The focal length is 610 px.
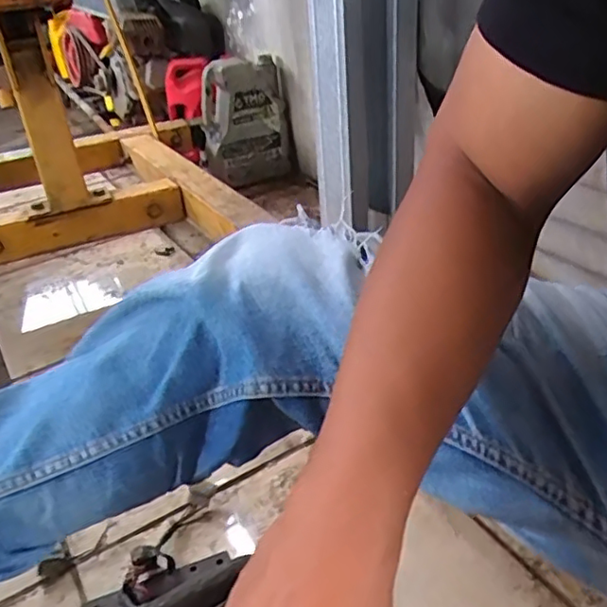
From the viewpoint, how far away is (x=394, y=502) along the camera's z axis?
0.27 m

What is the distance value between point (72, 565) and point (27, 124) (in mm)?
726

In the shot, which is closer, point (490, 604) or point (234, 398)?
point (234, 398)

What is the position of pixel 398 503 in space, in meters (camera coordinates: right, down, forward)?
(0.042, 0.089, 0.271)

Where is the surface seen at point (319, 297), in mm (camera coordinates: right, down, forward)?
(11, -4, 431)

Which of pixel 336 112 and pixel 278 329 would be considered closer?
pixel 278 329

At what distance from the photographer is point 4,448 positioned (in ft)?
1.44

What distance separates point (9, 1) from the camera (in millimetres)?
842

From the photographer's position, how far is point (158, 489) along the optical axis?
1.539ft

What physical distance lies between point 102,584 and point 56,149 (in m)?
0.76

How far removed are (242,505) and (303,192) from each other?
98.2 centimetres

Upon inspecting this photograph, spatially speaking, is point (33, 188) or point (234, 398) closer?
point (234, 398)

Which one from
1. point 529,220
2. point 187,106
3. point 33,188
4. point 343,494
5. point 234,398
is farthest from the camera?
point 187,106

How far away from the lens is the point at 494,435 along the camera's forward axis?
372mm

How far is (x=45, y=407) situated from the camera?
450 millimetres

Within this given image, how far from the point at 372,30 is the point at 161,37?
100.4 cm

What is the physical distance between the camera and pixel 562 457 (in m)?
0.35

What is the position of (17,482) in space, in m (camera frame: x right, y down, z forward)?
(-0.196, 0.123, 0.419)

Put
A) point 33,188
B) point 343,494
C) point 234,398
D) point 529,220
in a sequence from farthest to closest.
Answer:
point 33,188 > point 234,398 > point 529,220 > point 343,494

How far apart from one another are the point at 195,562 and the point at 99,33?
65.13 inches

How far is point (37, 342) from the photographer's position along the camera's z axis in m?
1.07

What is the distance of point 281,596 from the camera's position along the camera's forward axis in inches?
10.47

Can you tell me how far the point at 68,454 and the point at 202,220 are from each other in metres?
0.78
